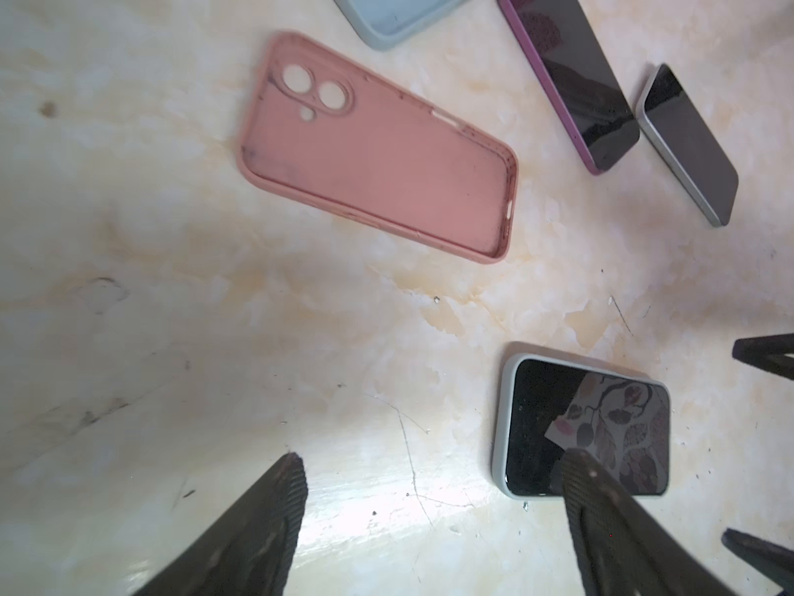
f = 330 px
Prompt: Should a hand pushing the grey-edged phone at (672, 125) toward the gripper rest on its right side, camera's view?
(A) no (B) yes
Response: (B) yes

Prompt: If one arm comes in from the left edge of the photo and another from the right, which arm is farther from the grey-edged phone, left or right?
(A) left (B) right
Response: (A) left

